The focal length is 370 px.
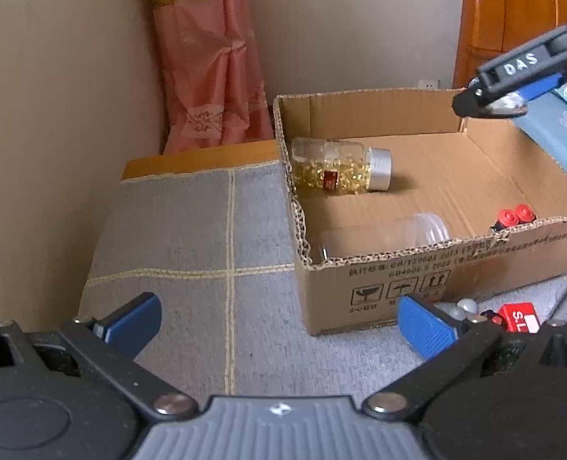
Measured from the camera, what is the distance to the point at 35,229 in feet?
0.987

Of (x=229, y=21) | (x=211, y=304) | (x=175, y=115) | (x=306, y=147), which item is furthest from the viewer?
(x=175, y=115)

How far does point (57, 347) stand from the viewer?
81mm

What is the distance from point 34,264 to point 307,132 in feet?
1.069

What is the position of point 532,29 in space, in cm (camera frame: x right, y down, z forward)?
(82.0, -63.8, 85.2)

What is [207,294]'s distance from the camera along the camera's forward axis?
11.09 inches

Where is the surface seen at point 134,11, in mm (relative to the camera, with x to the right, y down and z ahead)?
(-303, -439, 601)

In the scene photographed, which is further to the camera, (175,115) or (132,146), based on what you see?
(175,115)

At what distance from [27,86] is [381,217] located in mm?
369

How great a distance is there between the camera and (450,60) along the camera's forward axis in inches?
43.90

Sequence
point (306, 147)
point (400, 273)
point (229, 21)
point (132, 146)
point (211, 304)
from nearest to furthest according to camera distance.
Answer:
point (400, 273)
point (211, 304)
point (306, 147)
point (132, 146)
point (229, 21)

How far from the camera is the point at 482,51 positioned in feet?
2.974

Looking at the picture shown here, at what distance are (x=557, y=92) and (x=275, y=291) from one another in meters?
1.081

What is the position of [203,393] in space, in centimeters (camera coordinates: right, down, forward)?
(-5.2, 10.8, 22.2)

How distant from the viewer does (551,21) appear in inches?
32.75

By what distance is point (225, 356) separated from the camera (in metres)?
0.242

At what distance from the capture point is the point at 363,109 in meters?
0.399

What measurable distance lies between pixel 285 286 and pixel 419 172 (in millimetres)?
194

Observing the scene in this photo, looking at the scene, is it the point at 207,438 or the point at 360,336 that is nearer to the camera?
the point at 207,438

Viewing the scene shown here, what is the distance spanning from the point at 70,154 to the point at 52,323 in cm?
20.1

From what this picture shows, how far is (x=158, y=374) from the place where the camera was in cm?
23.0

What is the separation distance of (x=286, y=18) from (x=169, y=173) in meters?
0.839

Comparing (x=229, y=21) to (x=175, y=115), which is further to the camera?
(x=175, y=115)
